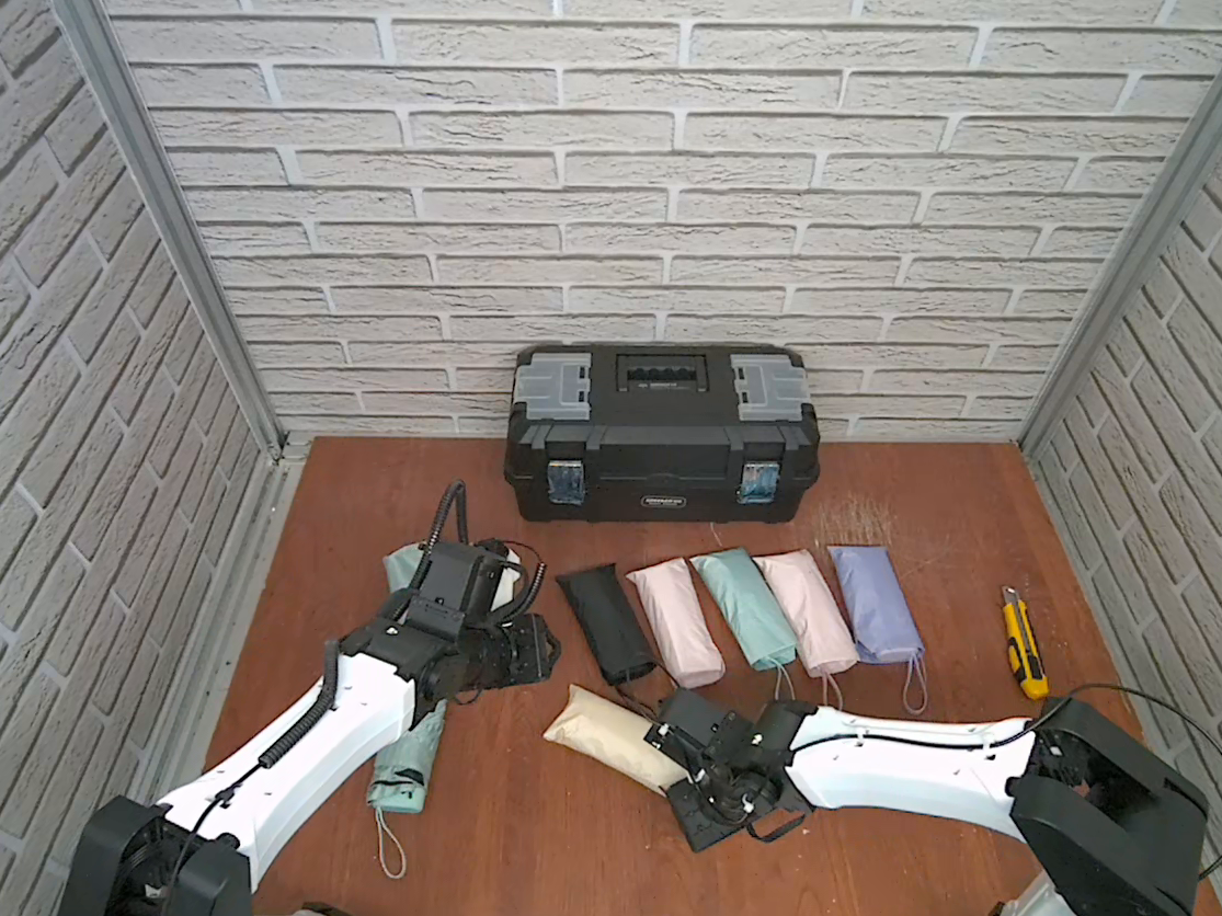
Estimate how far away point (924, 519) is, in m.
1.14
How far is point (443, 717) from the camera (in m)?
0.92
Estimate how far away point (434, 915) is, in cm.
80.8
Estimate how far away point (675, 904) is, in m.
0.82
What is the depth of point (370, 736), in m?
0.56
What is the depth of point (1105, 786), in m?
0.51
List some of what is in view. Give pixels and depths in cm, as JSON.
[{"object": "black sleeved umbrella", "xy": [601, 603], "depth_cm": 101.8}, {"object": "yellow utility knife", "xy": [1025, 654], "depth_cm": 98.3}, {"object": "lavender sleeved umbrella", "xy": [883, 627], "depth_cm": 99.4}]
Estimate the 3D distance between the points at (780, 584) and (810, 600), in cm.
4.8
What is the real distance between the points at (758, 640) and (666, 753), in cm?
31.3
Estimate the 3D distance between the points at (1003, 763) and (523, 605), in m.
0.41
